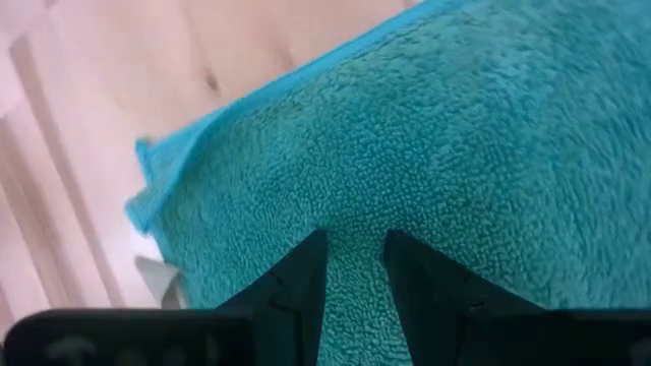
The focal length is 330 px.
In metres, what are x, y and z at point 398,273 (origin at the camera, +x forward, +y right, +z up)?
(0.093, 0.020, -0.025)

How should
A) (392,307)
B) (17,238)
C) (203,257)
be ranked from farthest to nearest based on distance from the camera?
(17,238) → (203,257) → (392,307)

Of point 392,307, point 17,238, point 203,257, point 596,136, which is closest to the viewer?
point 596,136

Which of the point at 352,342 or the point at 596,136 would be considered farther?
the point at 352,342

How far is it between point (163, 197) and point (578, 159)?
13.6 cm

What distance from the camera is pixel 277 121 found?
109 millimetres

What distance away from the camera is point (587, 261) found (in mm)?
85

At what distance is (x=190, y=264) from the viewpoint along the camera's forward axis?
128 mm

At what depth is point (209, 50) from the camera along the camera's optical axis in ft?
0.387

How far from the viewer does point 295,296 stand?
2.47 inches

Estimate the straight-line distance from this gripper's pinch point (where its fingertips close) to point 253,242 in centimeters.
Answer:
3.7

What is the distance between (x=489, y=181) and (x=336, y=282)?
2.22 inches

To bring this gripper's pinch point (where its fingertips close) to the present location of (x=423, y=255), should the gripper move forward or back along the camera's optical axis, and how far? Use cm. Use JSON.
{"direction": "back", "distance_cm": 2.6}

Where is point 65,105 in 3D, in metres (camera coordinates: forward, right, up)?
(0.144, -0.115, 0.035)

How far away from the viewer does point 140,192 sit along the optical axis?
13.4cm

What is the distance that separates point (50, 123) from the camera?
0.486ft

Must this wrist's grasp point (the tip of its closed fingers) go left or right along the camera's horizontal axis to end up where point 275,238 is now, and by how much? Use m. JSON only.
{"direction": "left", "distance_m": 0.028}

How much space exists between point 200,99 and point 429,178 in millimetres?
85

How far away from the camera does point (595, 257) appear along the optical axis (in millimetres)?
84

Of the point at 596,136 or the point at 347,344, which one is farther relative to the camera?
the point at 347,344

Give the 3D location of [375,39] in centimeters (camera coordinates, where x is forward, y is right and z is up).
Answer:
(9.7, 1.5, 4.3)

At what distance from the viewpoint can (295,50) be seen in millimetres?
108

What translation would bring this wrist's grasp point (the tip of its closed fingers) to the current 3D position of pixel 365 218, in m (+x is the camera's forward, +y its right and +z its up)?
(-0.006, 0.002, 0.008)

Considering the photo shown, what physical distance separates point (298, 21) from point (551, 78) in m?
0.075

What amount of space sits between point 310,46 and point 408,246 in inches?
2.72

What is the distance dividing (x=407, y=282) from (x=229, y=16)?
0.342 ft

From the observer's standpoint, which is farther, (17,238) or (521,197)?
(17,238)
